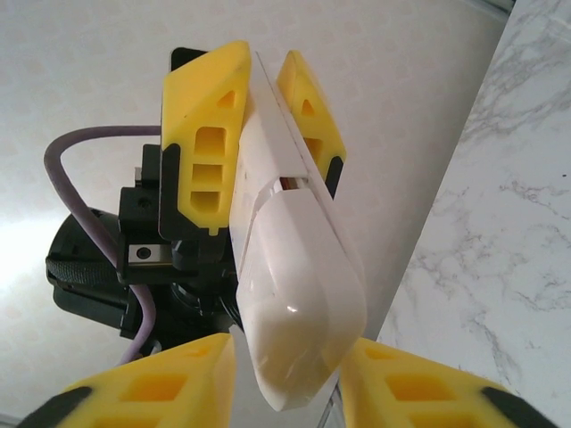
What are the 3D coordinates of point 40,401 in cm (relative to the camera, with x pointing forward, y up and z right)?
(62.9, -33.4, -44.2)

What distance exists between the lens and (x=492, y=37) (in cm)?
63.1

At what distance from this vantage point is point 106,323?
0.234m

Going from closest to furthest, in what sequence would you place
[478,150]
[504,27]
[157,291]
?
1. [157,291]
2. [478,150]
3. [504,27]

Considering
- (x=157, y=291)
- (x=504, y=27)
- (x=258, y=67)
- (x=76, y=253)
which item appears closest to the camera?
(x=258, y=67)

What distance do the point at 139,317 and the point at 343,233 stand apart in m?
0.197

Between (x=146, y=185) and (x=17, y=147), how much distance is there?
54.5cm

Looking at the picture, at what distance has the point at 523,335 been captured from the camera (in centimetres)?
34.3

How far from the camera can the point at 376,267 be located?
2.141 feet

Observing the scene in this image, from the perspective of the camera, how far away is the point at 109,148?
57.2 centimetres

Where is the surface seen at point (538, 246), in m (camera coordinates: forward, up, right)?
(0.362, -0.031, 0.263)

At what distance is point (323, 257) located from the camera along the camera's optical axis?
0.236 feet

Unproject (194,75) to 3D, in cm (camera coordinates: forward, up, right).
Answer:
(11.5, 4.7, -3.0)

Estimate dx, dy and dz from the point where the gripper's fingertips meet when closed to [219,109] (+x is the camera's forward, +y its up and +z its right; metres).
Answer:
(0.016, 0.070, -0.021)

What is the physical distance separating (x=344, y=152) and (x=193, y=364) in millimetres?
89

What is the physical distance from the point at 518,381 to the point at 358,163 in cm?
40.1

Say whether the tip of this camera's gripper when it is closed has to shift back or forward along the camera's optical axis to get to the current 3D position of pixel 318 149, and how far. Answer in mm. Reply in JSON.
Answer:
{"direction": "forward", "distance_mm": 35}

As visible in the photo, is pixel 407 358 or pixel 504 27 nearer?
pixel 407 358

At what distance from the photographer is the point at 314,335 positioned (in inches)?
2.68

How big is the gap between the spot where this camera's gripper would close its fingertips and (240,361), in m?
0.595

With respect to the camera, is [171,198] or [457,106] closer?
[171,198]

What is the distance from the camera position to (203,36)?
0.569 m

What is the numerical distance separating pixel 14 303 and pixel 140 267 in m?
0.610

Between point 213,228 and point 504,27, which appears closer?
point 213,228

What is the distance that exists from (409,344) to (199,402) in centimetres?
51.7

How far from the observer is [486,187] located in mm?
472

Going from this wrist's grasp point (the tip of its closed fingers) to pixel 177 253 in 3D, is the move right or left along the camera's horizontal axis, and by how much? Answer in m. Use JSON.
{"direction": "left", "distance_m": 0.045}
